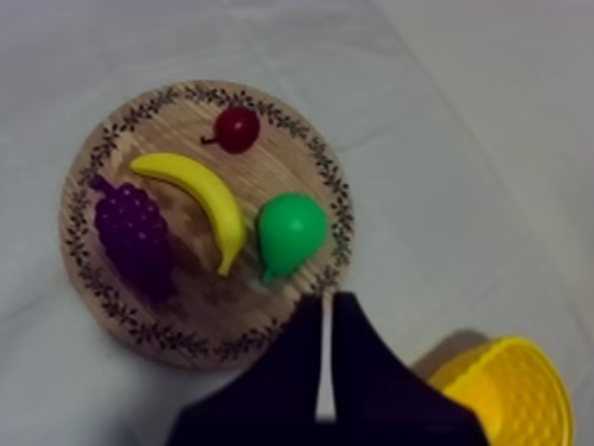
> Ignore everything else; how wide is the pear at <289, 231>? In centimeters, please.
6.5cm.
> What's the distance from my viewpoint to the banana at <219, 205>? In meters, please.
0.428m.
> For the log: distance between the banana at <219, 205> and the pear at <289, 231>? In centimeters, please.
7.3cm.
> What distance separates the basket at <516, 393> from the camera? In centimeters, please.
49.0cm.
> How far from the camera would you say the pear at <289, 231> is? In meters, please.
0.422m.
